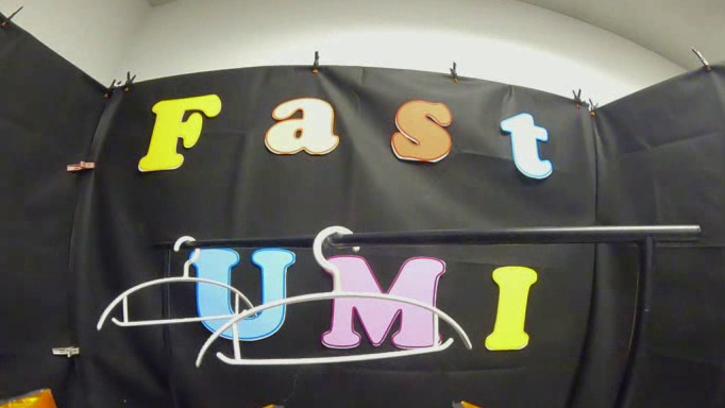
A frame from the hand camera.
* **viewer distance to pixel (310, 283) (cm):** 94.3
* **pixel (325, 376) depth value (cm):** 84.4
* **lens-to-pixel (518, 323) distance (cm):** 91.7
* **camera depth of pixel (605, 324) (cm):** 88.0
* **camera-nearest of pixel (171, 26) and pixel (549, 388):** pixel (549, 388)
